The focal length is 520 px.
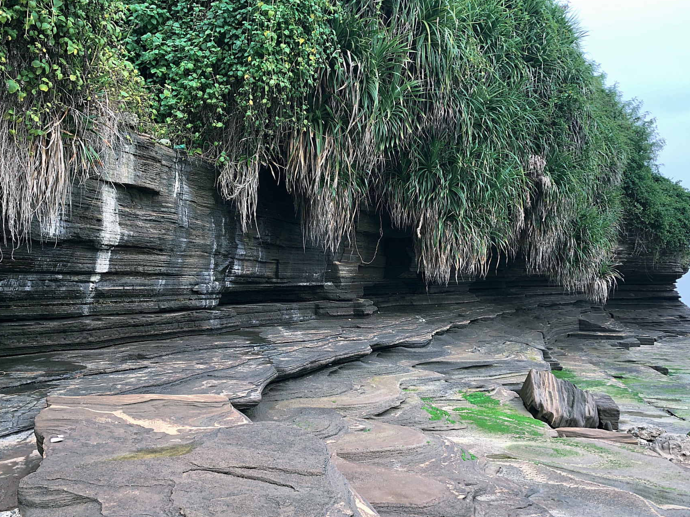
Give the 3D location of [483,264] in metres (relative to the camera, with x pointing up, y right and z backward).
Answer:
(-0.10, 2.30, -8.64)

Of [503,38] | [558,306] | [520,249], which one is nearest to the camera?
[503,38]

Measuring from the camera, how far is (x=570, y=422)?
5928mm

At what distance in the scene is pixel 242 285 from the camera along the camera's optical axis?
260 inches

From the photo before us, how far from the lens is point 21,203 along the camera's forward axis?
4.03m

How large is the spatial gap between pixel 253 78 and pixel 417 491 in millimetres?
4244

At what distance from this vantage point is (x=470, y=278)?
1136 centimetres

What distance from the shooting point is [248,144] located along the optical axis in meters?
5.77

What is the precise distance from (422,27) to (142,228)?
4537 mm

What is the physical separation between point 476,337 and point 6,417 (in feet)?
26.8

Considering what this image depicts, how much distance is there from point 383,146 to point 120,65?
3.16 metres

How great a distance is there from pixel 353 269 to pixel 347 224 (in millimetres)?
1581

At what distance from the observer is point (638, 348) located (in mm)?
13597

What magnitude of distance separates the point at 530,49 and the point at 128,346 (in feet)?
30.7

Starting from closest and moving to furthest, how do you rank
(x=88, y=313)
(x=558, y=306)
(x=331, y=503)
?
(x=331, y=503)
(x=88, y=313)
(x=558, y=306)

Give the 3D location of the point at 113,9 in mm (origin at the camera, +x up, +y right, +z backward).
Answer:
(2115, -1965, -4409)

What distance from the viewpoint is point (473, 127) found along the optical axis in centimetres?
796

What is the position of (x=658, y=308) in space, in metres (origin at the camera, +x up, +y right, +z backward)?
(-1.65, 10.32, -17.13)

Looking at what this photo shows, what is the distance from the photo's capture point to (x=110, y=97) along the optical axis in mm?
4639

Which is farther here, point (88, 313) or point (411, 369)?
point (411, 369)

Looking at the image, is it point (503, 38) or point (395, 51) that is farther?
point (503, 38)

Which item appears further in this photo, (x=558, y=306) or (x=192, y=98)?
(x=558, y=306)

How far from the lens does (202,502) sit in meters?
2.24
